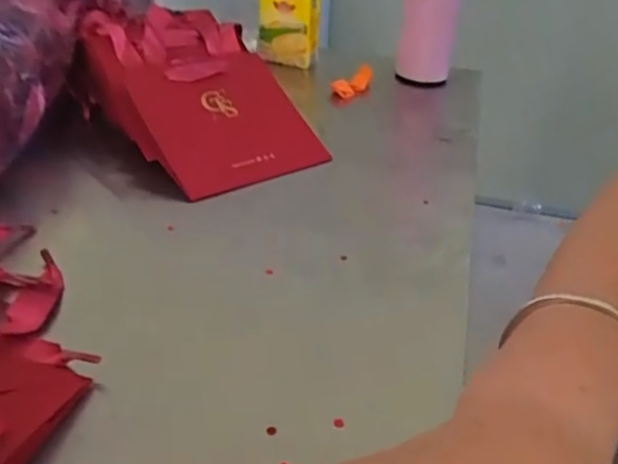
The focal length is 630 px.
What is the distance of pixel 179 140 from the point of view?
52.8cm

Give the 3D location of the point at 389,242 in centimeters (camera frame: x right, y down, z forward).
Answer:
(6.0, 0.8, 46.6)

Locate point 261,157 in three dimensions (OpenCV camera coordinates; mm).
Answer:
(-40, -64, 543)

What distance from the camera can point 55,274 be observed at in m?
0.404

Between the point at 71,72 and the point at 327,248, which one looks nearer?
the point at 327,248

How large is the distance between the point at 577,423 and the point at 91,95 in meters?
0.547

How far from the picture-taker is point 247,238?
1.489 ft

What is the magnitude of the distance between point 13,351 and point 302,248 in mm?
192

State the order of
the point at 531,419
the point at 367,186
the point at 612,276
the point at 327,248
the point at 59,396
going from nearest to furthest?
the point at 531,419, the point at 612,276, the point at 59,396, the point at 327,248, the point at 367,186

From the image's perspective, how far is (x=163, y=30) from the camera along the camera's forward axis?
60.4 cm

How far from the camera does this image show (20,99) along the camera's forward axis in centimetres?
50.7

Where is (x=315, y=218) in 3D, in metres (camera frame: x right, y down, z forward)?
(0.005, -0.011, 0.490)

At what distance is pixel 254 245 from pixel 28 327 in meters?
0.151

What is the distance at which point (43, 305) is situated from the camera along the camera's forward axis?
0.379 m

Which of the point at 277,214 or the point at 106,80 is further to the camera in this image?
the point at 106,80

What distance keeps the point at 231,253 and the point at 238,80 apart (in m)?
0.207

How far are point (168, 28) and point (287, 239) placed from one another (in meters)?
0.278

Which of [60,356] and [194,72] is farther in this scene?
[194,72]

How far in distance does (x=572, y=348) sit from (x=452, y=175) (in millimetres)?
339

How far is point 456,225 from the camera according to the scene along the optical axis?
47.5 cm

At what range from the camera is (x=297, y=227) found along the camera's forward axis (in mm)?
473

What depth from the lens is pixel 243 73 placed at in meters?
0.588

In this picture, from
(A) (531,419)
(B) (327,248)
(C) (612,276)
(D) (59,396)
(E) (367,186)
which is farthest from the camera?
(E) (367,186)
